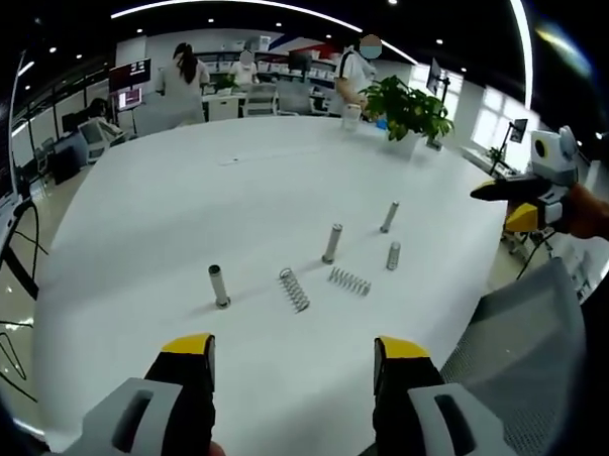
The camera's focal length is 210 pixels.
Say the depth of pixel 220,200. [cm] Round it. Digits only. 37
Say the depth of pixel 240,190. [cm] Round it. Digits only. 40
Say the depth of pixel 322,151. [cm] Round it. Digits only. 65
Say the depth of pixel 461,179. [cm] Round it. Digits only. 79
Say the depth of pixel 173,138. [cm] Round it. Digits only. 68
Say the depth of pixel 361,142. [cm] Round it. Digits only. 84
